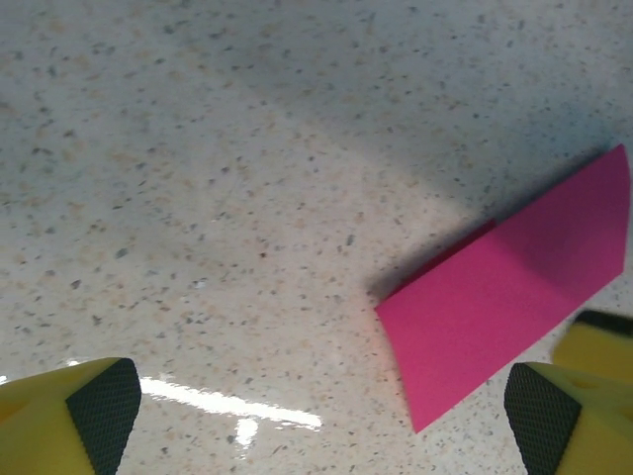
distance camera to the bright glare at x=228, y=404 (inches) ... 6.7
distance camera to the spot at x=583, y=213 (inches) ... 9.2
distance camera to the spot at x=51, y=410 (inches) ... 2.6
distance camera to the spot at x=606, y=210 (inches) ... 9.5
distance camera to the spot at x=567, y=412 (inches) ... 2.8
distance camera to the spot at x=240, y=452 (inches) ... 7.0
